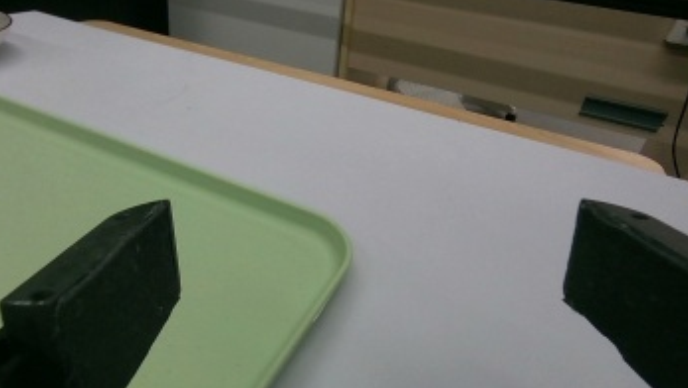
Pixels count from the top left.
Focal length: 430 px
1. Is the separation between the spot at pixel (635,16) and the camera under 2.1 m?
Yep.
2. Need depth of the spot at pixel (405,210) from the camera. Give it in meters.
0.271 m.
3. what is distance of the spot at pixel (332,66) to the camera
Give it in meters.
1.494 m.
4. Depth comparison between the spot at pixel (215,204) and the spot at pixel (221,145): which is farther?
The spot at pixel (221,145).
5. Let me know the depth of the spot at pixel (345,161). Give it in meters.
0.317 m.
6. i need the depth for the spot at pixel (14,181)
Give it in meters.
0.248 m.
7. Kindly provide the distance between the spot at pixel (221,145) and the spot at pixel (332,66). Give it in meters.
1.246 m.
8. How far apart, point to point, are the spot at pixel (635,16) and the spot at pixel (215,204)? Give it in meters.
1.235 m.
